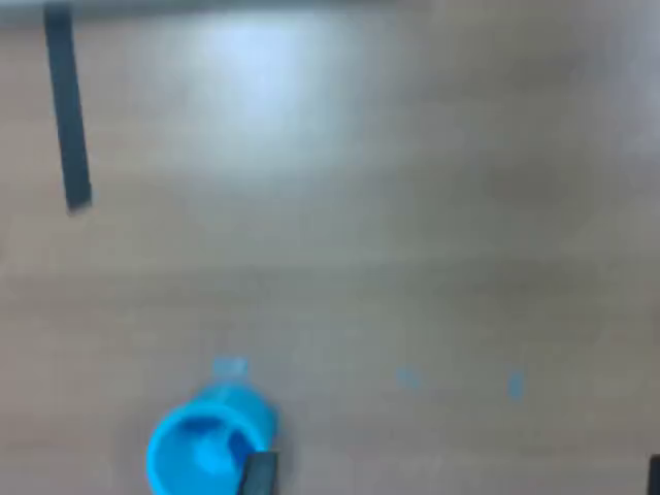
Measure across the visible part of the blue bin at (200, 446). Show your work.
True span ≈ 10.0 cm
Edges: (151, 439), (272, 439)
Span in the image = 272 - 151 = 121 px
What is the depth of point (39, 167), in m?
0.551
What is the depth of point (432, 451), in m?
0.572
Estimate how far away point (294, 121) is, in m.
0.527
